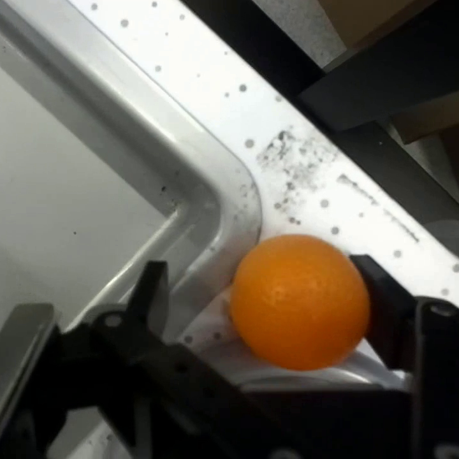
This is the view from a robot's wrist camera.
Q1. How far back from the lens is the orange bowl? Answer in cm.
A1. around 13.6 centimetres

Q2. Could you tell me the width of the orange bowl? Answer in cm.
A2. around 4.2 centimetres

